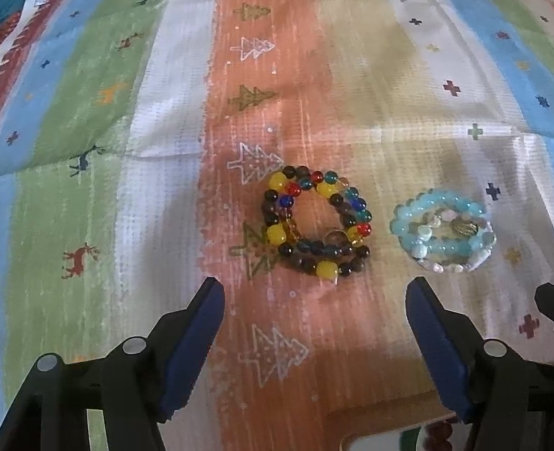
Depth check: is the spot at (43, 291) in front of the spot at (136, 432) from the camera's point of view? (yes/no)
No
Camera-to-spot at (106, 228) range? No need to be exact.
The spot at (106, 228) has a depth from the camera of 0.22 metres.
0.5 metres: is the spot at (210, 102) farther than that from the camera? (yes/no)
No
